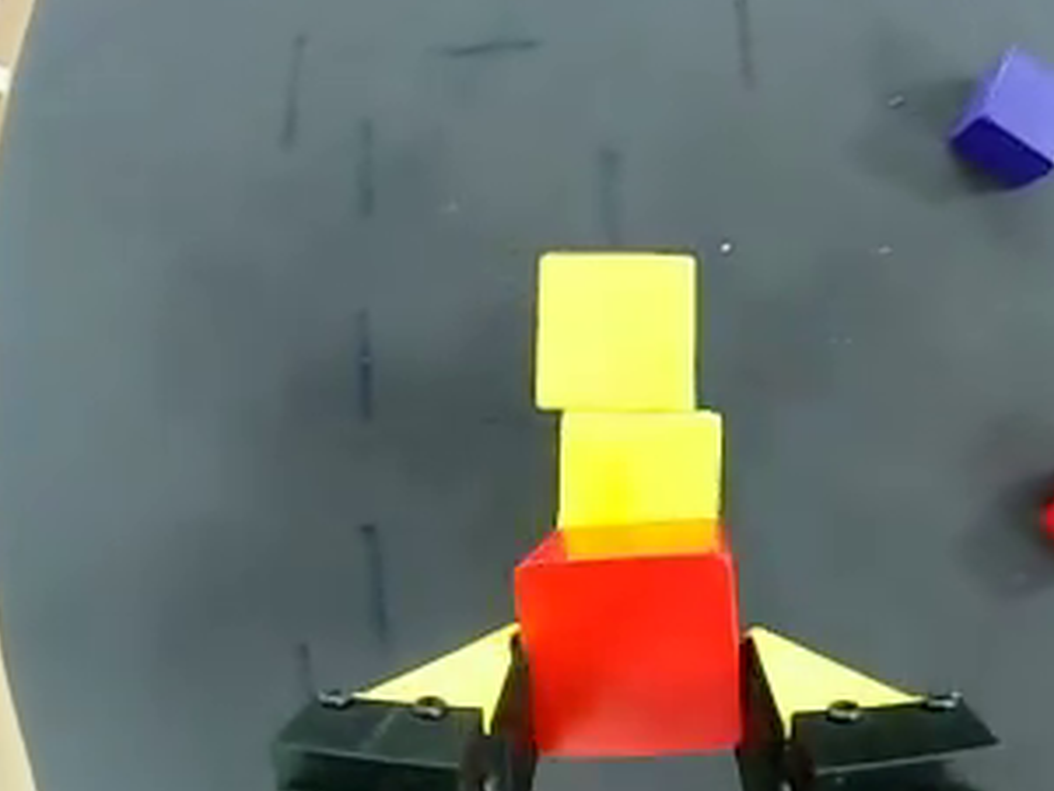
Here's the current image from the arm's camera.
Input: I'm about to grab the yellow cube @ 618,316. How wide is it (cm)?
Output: about 3.0 centimetres
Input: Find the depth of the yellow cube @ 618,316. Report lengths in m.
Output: about 0.140 metres
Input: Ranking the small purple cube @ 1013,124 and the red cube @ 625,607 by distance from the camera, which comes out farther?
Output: the small purple cube
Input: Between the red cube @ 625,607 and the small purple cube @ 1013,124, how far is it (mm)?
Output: about 184 millimetres
